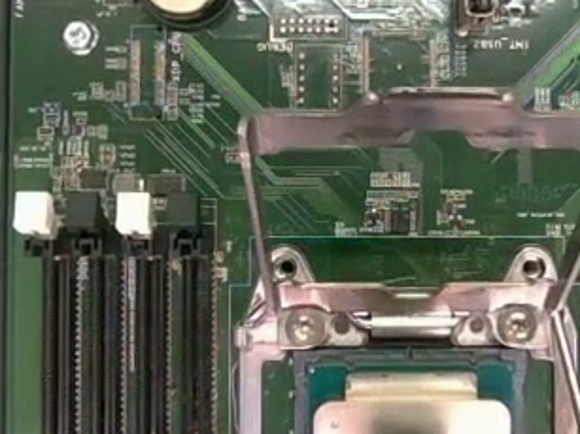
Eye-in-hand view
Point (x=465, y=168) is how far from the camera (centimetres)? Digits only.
16.8
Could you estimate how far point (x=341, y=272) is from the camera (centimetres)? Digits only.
17.0
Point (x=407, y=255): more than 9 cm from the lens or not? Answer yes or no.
yes
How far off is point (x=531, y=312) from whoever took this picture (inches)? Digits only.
6.4
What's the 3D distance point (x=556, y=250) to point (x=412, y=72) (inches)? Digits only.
2.1
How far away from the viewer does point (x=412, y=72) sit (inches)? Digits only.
6.6
